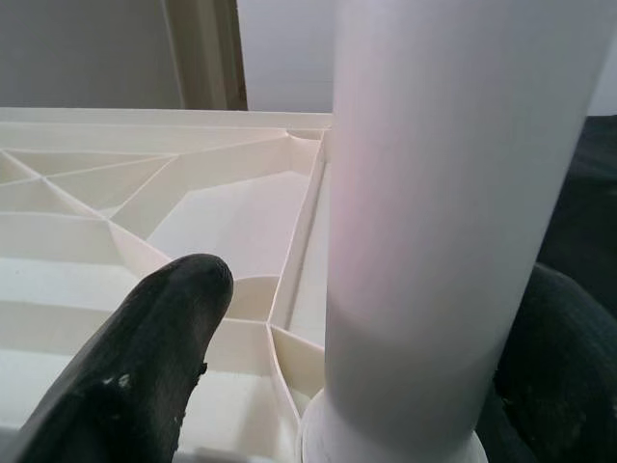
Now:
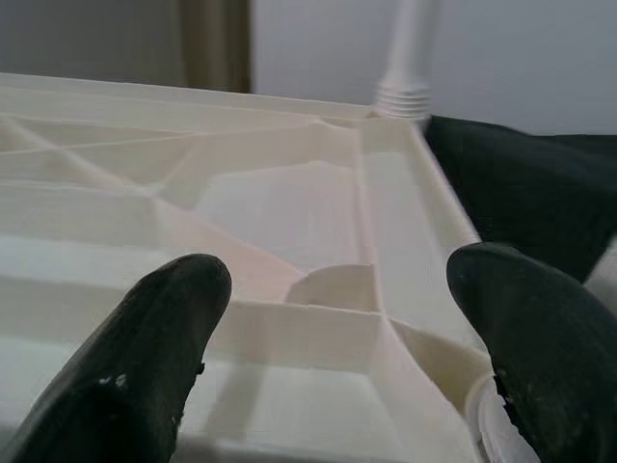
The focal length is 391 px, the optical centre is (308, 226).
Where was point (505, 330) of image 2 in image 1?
on the gripper
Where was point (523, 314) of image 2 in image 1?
on the gripper
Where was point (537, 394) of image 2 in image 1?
on the gripper
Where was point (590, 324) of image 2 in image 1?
on the gripper
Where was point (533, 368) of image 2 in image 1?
on the gripper
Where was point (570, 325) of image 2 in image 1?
on the gripper
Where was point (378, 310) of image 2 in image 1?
moved
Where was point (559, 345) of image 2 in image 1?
on the gripper
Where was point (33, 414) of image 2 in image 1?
on the gripper
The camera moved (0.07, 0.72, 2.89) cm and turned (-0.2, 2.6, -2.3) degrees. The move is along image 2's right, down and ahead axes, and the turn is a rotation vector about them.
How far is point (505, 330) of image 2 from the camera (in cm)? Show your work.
Match in image 1: it moves with the camera, so can't triangulate
Depth ≈ 7.8 cm
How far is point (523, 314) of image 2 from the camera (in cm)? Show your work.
Match in image 1: it moves with the camera, so can't triangulate
Depth ≈ 7.2 cm
